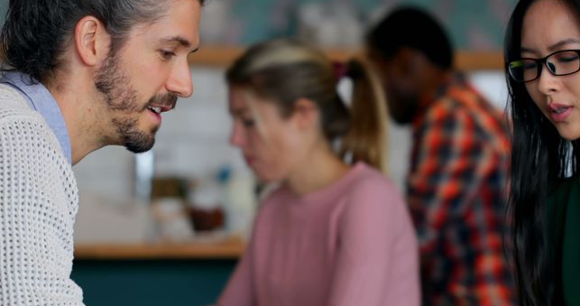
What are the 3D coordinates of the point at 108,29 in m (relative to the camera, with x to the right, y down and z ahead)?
(-0.25, -0.17, 1.69)

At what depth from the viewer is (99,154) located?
17.8ft

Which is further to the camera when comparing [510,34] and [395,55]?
[395,55]

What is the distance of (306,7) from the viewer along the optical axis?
535 centimetres

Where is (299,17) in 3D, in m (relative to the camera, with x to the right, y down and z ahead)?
(0.04, -0.61, 5.37)

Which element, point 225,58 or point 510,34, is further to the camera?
point 225,58

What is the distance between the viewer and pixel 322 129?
2.87 m

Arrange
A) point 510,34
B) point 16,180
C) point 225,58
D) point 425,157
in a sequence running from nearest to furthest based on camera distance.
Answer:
point 16,180
point 510,34
point 425,157
point 225,58

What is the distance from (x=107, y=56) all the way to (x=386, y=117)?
140 centimetres

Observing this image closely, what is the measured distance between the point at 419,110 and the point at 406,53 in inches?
7.8

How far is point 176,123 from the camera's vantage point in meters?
5.49

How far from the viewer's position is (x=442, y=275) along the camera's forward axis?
378 centimetres

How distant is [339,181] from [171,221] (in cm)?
240

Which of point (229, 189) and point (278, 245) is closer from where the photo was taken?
point (278, 245)

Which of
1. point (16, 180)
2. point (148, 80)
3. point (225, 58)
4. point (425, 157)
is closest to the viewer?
point (16, 180)

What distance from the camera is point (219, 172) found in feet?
17.8

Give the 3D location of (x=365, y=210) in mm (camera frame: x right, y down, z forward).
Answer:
(167, 127, 2625)

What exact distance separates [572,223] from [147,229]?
318 cm

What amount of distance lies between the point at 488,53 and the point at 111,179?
1.78 metres

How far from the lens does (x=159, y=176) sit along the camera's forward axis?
17.8 feet

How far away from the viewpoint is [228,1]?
18.0 ft

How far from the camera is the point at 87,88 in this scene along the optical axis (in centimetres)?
170

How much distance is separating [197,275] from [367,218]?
2615 mm
